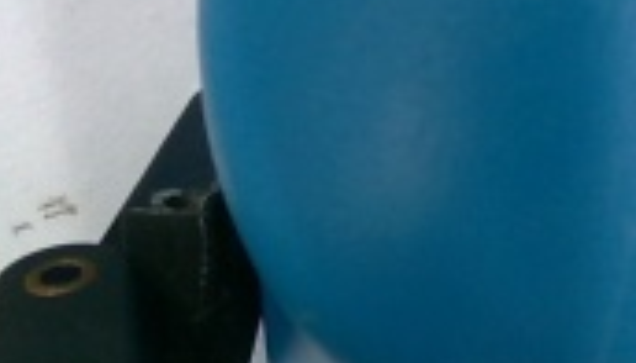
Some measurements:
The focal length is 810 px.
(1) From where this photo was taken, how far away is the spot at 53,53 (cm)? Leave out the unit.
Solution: 23.5
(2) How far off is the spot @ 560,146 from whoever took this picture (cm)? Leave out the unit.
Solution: 4.8
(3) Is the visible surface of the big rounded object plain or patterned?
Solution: plain
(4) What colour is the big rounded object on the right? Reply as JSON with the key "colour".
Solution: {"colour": "blue"}
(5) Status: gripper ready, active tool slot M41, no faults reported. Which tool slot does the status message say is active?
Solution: M41
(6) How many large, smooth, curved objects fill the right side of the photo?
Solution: one
